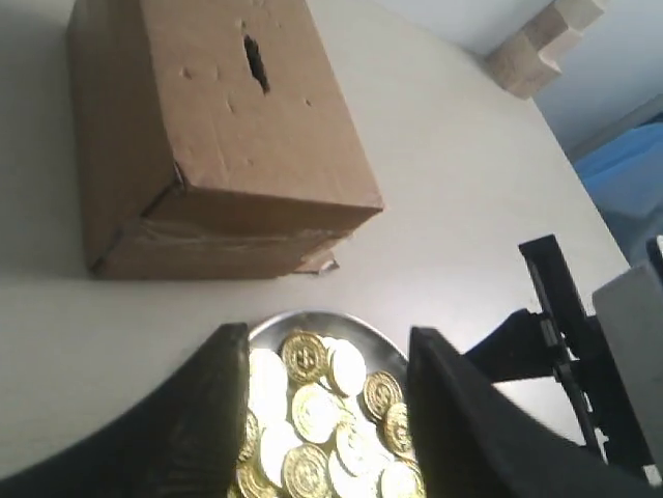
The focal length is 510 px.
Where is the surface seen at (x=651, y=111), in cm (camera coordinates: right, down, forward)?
(84.5, -30.0, 135.4)

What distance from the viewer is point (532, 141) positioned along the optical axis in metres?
0.88

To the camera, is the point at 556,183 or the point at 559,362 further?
the point at 556,183

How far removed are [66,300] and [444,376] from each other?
233mm

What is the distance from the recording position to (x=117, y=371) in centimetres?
26.3

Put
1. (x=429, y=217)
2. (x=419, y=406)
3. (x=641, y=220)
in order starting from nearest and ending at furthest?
(x=419, y=406), (x=429, y=217), (x=641, y=220)

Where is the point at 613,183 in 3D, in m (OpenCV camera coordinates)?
(1.027, -0.155, 1.861)

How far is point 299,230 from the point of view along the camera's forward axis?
293 mm

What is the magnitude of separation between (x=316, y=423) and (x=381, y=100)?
0.40m

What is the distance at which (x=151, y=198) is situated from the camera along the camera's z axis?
0.737 ft

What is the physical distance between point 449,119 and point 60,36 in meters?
0.49

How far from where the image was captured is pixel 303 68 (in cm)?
32.0

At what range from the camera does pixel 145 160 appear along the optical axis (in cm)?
23.2

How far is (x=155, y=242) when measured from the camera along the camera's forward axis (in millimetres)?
251

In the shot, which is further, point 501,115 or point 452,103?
point 501,115

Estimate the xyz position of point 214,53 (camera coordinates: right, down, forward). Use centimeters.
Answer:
(-6.1, -9.1, 27.1)

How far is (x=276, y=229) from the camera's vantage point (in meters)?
0.28

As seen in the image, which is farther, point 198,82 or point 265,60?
point 265,60

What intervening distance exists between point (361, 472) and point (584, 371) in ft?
0.50

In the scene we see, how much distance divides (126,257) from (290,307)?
0.13 meters

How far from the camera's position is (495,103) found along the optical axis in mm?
857

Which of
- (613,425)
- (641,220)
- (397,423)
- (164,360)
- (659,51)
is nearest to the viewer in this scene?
(613,425)

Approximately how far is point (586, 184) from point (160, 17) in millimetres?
1975
